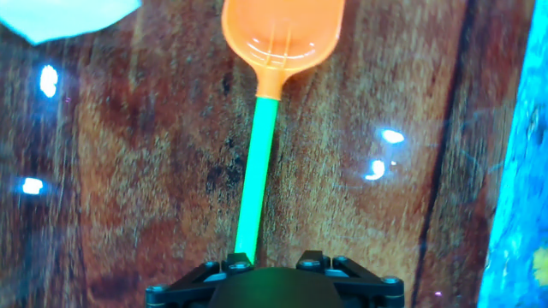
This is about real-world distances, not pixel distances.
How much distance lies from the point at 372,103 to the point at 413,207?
108 mm

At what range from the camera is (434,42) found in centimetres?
35.8

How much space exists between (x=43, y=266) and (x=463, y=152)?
0.431m

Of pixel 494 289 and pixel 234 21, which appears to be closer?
pixel 234 21

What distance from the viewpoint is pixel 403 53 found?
360mm

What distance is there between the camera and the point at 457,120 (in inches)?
14.35

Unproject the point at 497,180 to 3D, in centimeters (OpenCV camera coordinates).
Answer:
(20.9, 2.0, 36.7)

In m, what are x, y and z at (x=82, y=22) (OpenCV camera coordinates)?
(-0.183, -0.129, 0.365)

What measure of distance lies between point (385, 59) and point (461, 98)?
3.12 inches

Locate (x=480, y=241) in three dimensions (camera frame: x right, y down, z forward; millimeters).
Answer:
(195, 79, 373)

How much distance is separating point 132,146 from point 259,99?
0.138 meters

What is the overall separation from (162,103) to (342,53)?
17.8 centimetres

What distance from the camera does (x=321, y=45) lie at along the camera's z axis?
339 mm

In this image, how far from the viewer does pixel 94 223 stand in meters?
0.385

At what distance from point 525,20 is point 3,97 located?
1.642 ft

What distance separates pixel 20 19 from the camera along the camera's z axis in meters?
0.369

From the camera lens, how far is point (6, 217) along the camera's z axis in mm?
388

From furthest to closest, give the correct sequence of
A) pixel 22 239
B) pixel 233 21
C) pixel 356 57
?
pixel 22 239 > pixel 356 57 > pixel 233 21

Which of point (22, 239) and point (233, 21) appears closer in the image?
point (233, 21)

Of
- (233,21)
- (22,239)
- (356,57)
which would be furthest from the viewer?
(22,239)

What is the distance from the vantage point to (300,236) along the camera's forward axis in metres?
0.379

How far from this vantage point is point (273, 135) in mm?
372

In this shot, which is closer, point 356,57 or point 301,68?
point 301,68
